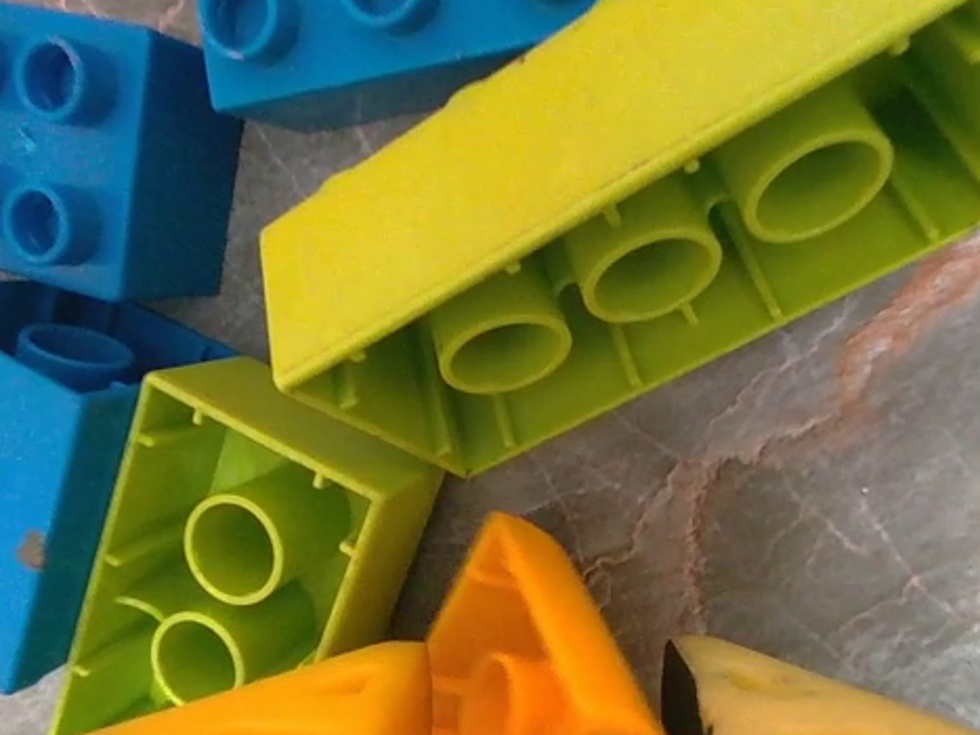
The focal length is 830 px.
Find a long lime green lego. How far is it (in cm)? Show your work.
Location: (330, 521)
Endpoints: (103, 540), (387, 617)
Span in pixels = sqrt((387 - 103)^2 + (617 - 540)^2) = 294 px
Real span ≈ 3.5 cm
Distance = focal length * real span / span in pixels = 830 * 3.5 / 294 = 9.9 cm
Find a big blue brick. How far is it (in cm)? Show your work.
Location: (78, 166)
Endpoints: (42, 280), (90, 18)
Span in pixels = sqrt((90 - 42)^2 + (280 - 18)^2) = 266 px
Real span ≈ 3.1 cm
Distance = focal length * real span / span in pixels = 830 * 3.1 / 266 = 9.7 cm
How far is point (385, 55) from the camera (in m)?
0.083
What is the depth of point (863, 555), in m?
0.095
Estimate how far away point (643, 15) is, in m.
0.067
